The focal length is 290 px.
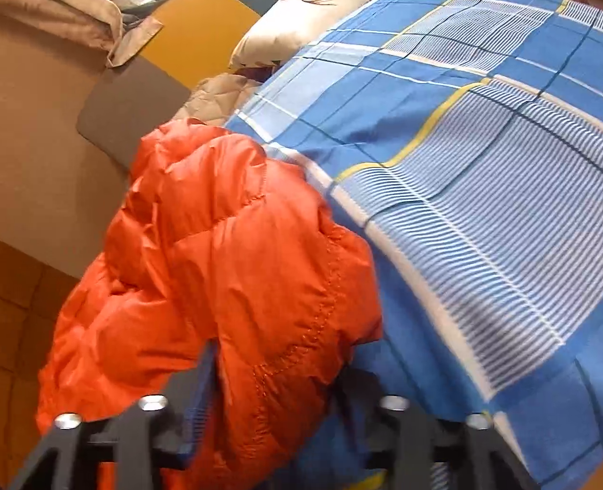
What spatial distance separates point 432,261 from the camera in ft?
0.457

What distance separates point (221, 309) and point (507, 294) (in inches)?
4.88

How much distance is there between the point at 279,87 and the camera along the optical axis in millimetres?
384

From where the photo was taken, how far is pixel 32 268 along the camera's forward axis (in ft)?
3.843

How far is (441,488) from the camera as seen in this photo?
0.081 metres

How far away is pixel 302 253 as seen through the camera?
101 mm

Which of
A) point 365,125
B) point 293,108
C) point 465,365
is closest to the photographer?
point 465,365

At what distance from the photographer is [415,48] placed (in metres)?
0.244

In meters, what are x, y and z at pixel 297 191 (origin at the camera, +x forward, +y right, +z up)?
(0.117, -0.001, 0.022)

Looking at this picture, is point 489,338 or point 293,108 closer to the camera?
point 489,338

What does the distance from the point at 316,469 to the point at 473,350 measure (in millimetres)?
96

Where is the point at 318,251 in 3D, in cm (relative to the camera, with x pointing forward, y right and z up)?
(10.1, 0.6, -0.2)

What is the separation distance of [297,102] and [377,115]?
0.133m

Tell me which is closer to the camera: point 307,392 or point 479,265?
point 307,392

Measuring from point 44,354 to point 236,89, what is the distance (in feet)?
4.711

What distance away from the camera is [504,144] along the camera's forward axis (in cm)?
14.2

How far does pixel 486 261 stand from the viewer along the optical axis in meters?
0.123

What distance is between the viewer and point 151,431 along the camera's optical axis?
0.057 m

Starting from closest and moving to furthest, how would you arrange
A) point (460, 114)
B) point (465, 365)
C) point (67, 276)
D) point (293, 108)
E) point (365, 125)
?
1. point (465, 365)
2. point (460, 114)
3. point (365, 125)
4. point (293, 108)
5. point (67, 276)

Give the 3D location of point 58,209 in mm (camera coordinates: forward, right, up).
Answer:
(1177, -1284, 234)

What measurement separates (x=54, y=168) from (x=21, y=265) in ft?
2.032

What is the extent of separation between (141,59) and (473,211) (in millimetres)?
1120
